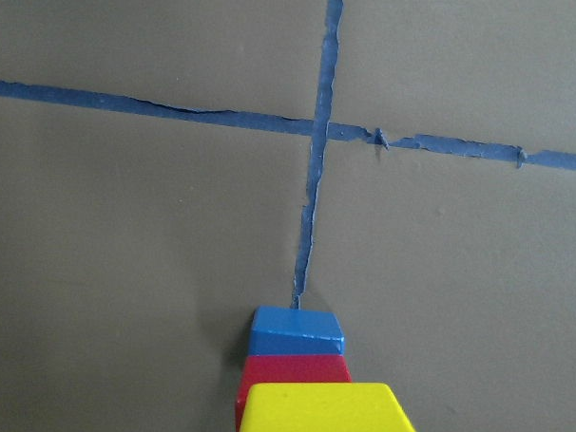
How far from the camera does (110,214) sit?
0.28m

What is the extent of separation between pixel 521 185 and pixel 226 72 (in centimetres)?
19.7

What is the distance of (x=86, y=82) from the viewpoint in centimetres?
27.3

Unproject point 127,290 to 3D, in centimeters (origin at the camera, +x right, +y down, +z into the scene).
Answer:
(-10.0, 4.7, 27.8)

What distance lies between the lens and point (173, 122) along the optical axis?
0.27 m

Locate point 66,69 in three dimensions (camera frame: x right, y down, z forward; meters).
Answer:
(-0.136, -0.090, 0.272)

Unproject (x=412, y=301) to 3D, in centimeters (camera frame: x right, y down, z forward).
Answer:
(7.9, 5.4, 28.0)

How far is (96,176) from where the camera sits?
0.28 metres

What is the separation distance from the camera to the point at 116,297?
0.911ft

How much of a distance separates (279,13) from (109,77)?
0.365 ft

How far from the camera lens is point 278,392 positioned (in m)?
0.16

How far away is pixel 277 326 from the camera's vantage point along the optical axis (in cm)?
24.0

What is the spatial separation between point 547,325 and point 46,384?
0.32 meters

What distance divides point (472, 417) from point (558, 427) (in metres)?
0.06

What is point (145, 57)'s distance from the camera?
0.27 m

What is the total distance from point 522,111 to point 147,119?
233 mm

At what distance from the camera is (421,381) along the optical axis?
282 mm

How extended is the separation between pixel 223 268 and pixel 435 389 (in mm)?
157
